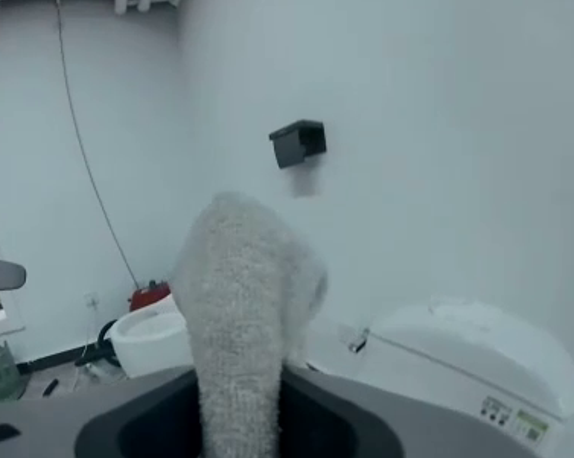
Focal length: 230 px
Q: In this picture, how far from the camera is pixel <114, 250>, in centimetres?
A: 124.9
Q: From the camera's point of view, which is nearer: pixel <82, 222> or pixel <442, 159>?
A: pixel <442, 159>
Q: Does pixel <422, 206> fall at a range of less than 100 centimetres from the camera? Yes or no?
A: Yes.
Q: what depth is pixel <314, 332> at
I need it in centimetres.
A: 96.0
Q: Measure pixel <442, 159> to pixel <314, 332>, straight line. I need it in centimetres.
A: 80.0
Q: i need the depth for pixel <89, 367>
I need it in centimetres.
A: 96.0
